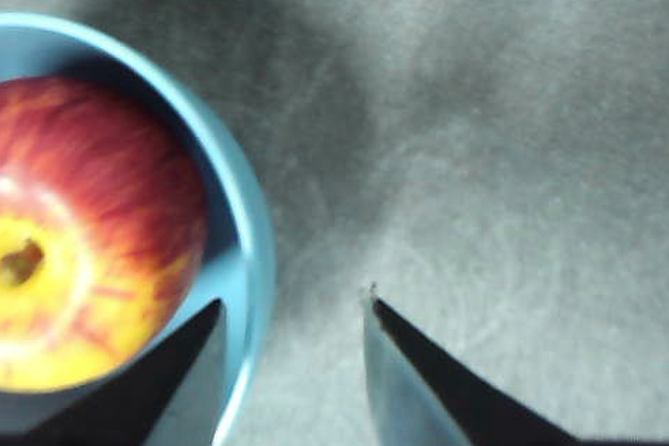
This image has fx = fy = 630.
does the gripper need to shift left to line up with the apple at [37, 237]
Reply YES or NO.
YES

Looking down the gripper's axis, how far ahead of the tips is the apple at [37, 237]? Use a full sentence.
The gripper's remaining advance to be level with the apple at [37, 237] is 8 millimetres.

